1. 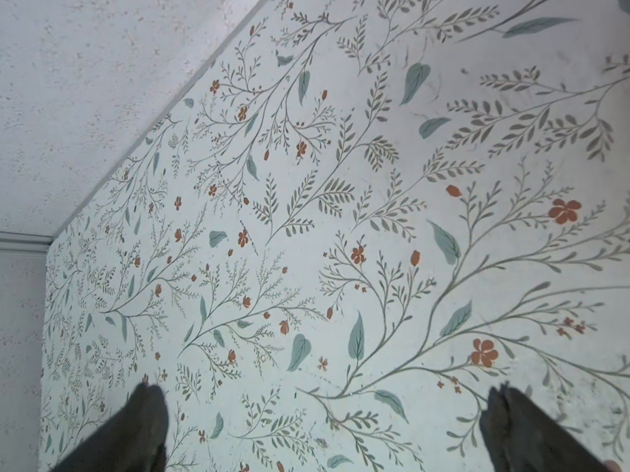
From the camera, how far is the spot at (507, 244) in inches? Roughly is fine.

roughly 8 in

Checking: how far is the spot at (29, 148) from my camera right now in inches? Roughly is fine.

roughly 22 in

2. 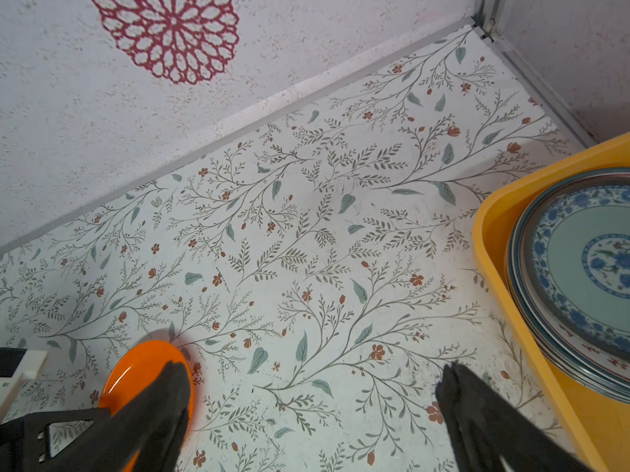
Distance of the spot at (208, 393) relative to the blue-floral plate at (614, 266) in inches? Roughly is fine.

roughly 18 in

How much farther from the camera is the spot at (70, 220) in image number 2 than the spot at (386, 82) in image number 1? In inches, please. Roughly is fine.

11 in

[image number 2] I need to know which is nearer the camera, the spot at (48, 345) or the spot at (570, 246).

the spot at (570, 246)

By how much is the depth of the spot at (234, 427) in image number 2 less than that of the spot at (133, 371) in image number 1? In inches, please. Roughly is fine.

6 in

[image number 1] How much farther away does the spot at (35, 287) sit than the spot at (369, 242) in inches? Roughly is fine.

roughly 21 in

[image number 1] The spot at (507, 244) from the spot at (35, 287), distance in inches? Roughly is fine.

roughly 37 in

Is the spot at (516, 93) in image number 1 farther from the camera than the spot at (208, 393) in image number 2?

no

